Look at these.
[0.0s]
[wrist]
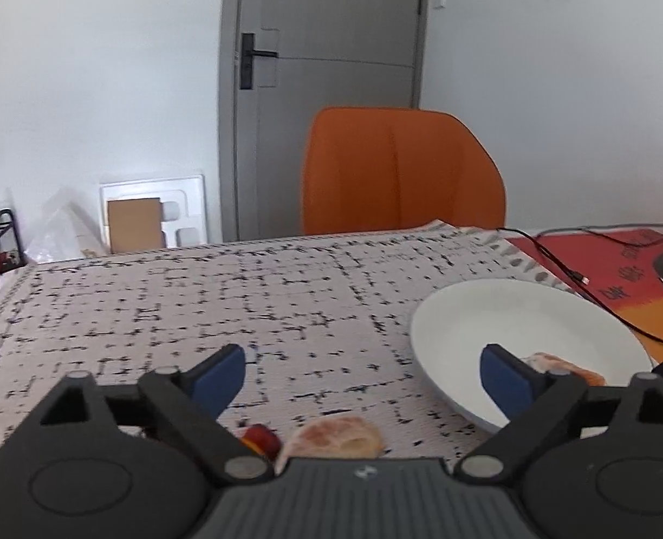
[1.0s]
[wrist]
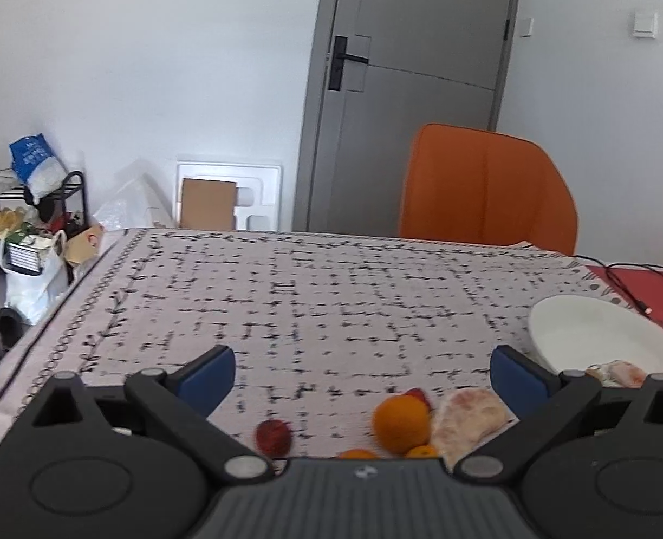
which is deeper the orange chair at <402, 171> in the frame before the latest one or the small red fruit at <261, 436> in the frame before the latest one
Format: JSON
{"result": "orange chair"}
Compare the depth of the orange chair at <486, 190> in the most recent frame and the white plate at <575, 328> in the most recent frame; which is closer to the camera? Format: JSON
{"result": "white plate"}
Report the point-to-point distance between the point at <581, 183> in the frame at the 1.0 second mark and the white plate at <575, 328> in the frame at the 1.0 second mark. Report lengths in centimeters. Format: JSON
{"result_cm": 103.1}
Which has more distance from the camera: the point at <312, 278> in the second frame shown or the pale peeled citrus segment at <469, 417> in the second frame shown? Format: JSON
{"result": "point at <312, 278> in the second frame shown"}
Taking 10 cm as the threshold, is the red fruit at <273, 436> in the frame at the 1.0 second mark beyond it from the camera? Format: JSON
{"result": true}
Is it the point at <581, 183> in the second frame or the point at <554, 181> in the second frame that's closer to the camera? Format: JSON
{"result": "point at <554, 181> in the second frame"}
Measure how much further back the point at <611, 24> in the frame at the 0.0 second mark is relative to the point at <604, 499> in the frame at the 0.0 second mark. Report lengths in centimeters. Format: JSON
{"result_cm": 63.5}
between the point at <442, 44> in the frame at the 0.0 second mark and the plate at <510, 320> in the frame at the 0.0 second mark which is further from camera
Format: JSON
{"result": "point at <442, 44> in the frame at the 0.0 second mark"}
